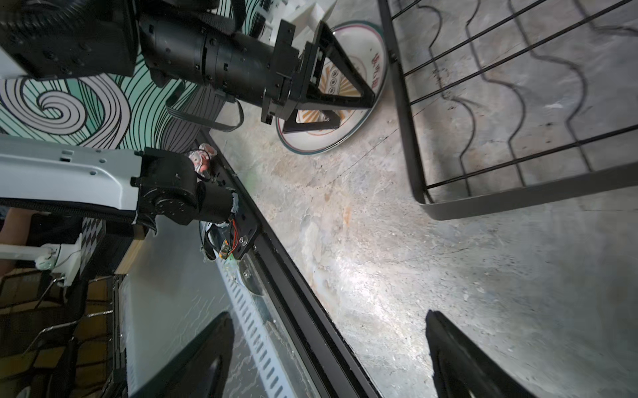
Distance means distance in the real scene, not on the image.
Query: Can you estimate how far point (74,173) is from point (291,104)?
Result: 26.3 centimetres
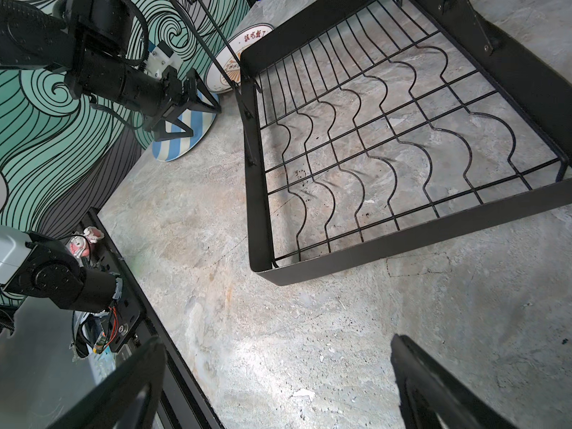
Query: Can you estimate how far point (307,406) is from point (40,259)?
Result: 37.3 centimetres
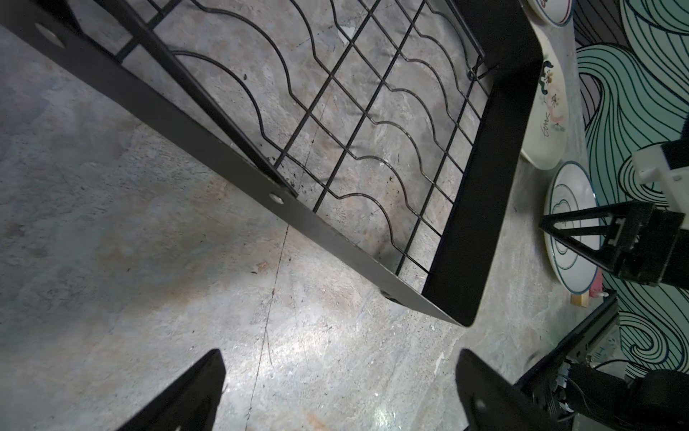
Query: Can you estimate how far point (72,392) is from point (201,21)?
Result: 21.2 centimetres
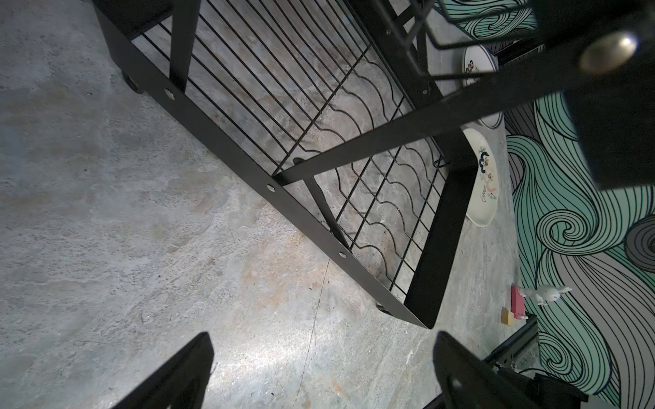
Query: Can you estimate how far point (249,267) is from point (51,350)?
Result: 14.5 centimetres
